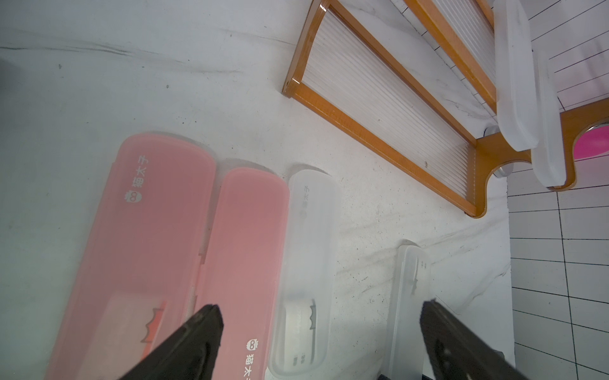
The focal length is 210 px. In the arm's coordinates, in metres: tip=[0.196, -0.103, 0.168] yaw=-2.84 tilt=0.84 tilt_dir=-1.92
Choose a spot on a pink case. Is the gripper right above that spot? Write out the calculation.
Pink case: at (132, 296)
Spot straight below the gripper: (232, 265)
Gap right in the image ≈ -0.077 m
Gap up in the image ≈ -0.017 m
Image right, in the arm's axes = (cos(yaw), sin(yaw)) = (cos(-2.84), sin(-2.84)) = (-0.955, -0.297)
Image up, in the arm's axes = (-sin(yaw), cos(yaw)) = (0.297, -0.955)
Move = gap right × image right + gap up × image up = -0.077 × (-0.955, -0.297) + (-0.017) × (0.297, -0.955) = (0.068, 0.039) m
New position = tip + move = (0.196, -0.103) + (0.068, 0.039) = (0.264, -0.064) m
Distance to move = √(0.068² + 0.039²) = 0.078 m
Lined up (within 0.02 m)? 0.078 ≥ 0.02, so no
